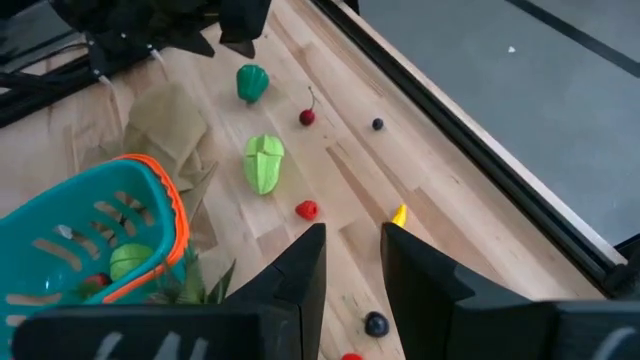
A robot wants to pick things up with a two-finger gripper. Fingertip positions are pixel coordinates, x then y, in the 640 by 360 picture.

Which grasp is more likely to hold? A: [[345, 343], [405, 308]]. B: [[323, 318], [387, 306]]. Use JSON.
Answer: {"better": "A", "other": "slips"}

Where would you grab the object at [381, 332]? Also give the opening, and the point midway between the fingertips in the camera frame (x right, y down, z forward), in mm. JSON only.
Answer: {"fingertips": [[355, 329], [395, 319]], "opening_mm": 41, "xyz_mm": [50, 144, 323]}

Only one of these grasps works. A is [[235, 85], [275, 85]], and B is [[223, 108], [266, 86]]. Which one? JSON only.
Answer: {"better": "A", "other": "slips"}

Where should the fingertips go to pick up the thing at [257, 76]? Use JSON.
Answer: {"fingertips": [[233, 98], [276, 78]]}

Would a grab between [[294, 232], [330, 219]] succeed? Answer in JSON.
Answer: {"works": false, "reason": "slips"}

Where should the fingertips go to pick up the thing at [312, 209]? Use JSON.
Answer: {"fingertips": [[306, 199], [308, 228]]}

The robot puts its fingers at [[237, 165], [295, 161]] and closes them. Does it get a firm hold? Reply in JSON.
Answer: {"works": true}

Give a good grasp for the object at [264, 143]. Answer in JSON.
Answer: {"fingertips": [[241, 167], [289, 168]]}

